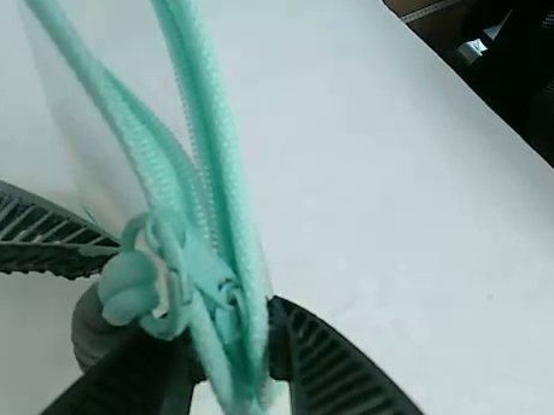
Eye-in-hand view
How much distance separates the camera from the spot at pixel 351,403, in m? 0.094
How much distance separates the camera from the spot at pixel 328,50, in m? 0.436
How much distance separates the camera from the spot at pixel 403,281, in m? 0.347
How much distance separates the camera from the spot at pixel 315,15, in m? 0.453
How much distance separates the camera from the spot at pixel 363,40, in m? 0.453
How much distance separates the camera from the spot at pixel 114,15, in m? 0.395
